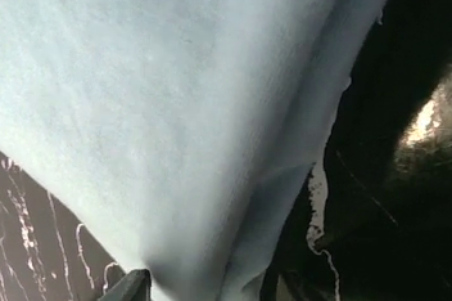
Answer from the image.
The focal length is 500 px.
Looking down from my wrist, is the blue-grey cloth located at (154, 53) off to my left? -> yes
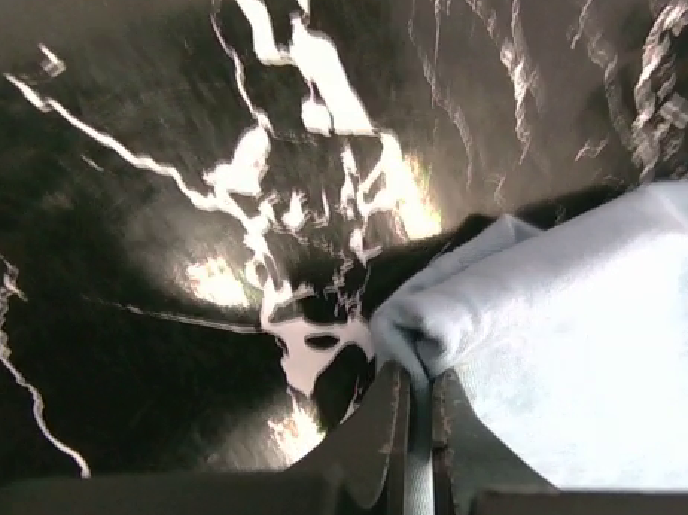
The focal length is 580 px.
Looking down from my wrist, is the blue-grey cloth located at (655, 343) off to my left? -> no
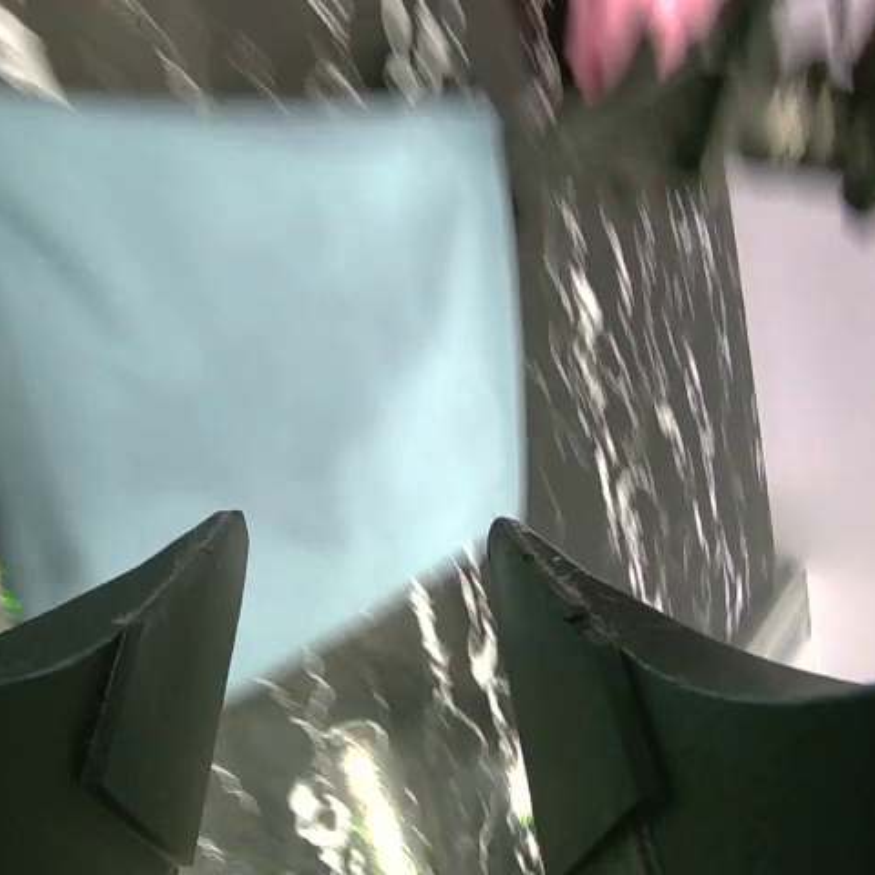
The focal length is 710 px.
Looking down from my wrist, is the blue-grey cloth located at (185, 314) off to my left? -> yes
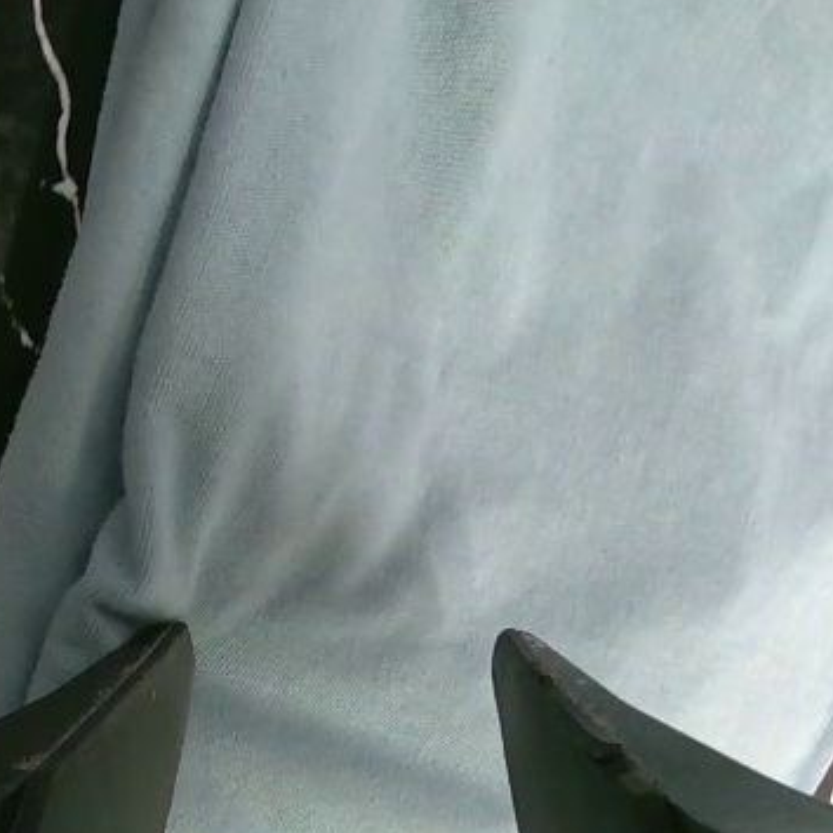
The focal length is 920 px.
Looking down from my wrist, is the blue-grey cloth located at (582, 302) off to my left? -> no
